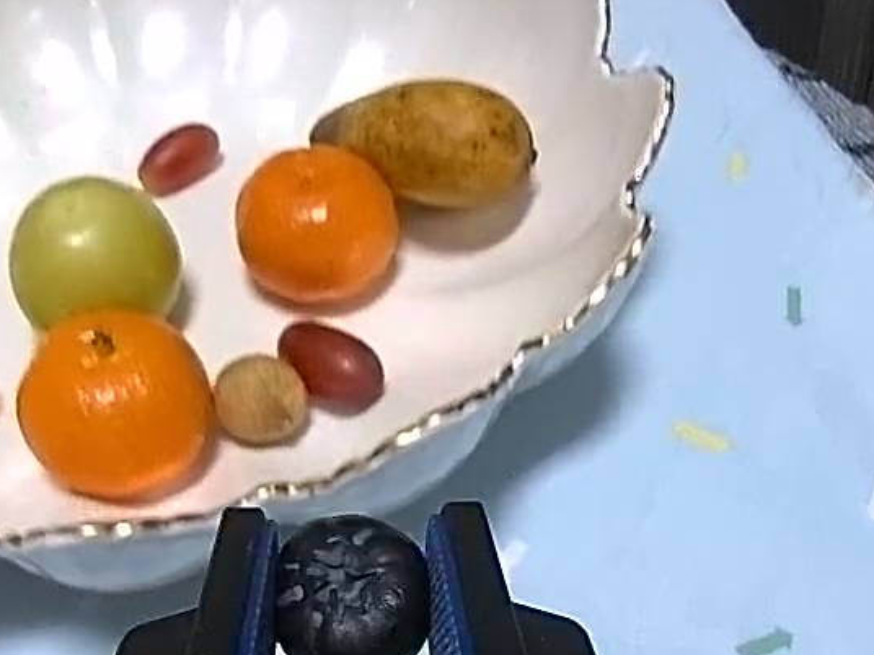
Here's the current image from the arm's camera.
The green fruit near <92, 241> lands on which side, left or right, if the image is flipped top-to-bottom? left
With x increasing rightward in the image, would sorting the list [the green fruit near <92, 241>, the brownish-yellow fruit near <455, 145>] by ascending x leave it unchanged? yes
